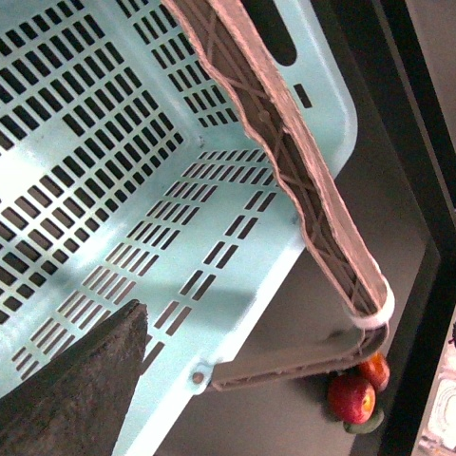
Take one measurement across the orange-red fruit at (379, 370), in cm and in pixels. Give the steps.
Real size ≈ 4.7 cm
Edge pixels: (367, 379), (388, 365)
Size in the image = √((388 − 367)² + (379 − 365)²) = 25 px
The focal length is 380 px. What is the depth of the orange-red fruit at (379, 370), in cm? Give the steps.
Distance = focal length × real size ÷ size in the image = 380 × 4.7 ÷ 25 = 71.4 cm
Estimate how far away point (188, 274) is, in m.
0.295
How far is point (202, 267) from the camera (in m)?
0.293
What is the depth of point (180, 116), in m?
0.436
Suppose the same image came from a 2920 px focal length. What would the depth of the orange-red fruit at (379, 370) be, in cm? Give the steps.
Distance = focal length × real size ÷ size in the image = 2920 × 4.7 ÷ 25 = 549.0 cm
